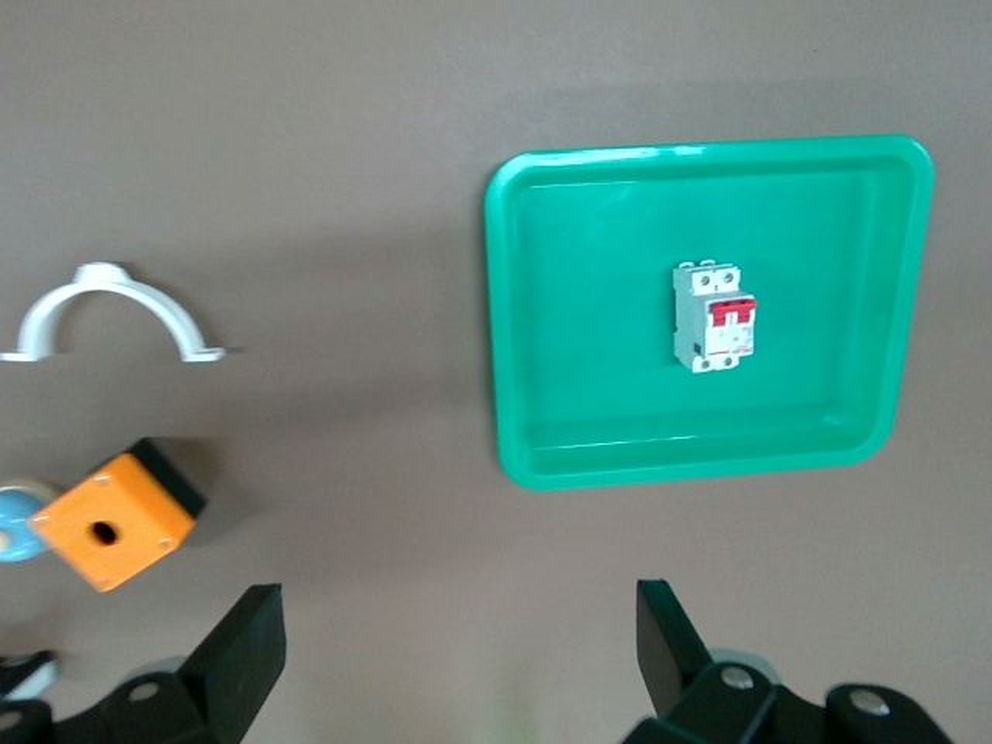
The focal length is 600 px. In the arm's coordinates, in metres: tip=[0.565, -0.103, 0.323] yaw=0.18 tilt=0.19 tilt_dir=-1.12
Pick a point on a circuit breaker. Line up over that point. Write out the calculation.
Circuit breaker: pixel (713, 315)
Where the gripper would land: (460, 329)
Error right in the image ≈ 0.176 m
Error up in the image ≈ 0.023 m
Image right, in the arm's axes = (cos(yaw), sin(yaw)) = (cos(0.18), sin(0.18)) = (0.984, 0.179)
Image up, in the arm's axes = (-sin(yaw), cos(yaw)) = (-0.179, 0.984)
Move = error right × image right + error up × image up = 0.176 × (0.984, 0.179) + 0.023 × (-0.179, 0.984) = (0.169, 0.054) m
Goal = tip + move = (0.565, -0.103) + (0.169, 0.054) = (0.734, -0.049) m
Length of the move = √(0.169² + 0.054²) = 0.177 m
Lined up already (within 0.02 m)? 0.177 ≥ 0.02, so no
